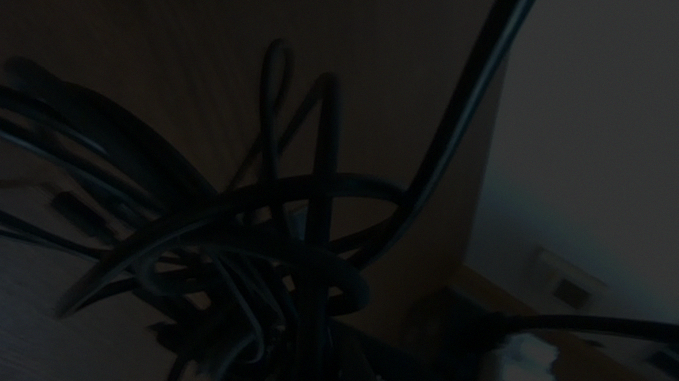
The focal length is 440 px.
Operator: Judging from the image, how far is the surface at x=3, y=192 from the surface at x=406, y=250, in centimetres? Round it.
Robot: approximately 56 centimeters
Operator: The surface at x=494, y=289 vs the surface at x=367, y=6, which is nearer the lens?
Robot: the surface at x=367, y=6
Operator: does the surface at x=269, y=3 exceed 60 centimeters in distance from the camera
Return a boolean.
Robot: false
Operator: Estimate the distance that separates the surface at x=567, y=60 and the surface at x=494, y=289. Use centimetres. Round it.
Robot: approximately 61 centimeters
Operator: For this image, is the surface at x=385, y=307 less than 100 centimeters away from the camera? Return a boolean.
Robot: true
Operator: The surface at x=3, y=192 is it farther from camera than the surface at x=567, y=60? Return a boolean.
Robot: false
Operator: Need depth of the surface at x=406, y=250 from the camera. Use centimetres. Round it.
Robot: approximately 69 centimeters
